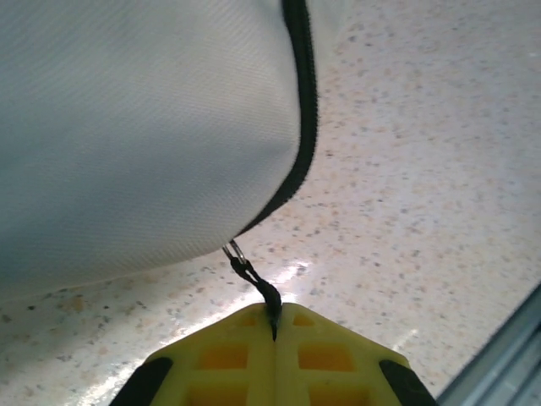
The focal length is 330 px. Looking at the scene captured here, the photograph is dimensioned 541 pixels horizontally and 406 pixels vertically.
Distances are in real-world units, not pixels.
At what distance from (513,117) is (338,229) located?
198mm

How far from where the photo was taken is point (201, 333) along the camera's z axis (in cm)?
7.3

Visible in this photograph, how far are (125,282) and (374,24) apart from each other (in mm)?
182

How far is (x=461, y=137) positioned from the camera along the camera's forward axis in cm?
22.5

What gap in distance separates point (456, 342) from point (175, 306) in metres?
0.198

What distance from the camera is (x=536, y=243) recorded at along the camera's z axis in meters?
0.279

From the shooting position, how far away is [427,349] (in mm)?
209

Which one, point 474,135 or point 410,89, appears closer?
point 410,89

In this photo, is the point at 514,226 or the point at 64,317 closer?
the point at 64,317

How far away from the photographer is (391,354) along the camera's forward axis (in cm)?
6.4

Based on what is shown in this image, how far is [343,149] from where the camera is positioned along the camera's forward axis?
0.173 meters

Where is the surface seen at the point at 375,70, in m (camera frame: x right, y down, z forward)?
(0.059, -0.074, 0.184)

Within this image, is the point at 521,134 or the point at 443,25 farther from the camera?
the point at 521,134

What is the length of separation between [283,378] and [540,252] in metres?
0.324

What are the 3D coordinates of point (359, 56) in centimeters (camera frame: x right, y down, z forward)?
(4.9, -7.9, 17.8)

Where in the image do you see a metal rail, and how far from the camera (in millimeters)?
(507, 356), 251 millimeters

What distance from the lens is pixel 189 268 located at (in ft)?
0.439

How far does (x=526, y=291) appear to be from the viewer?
10.68 inches
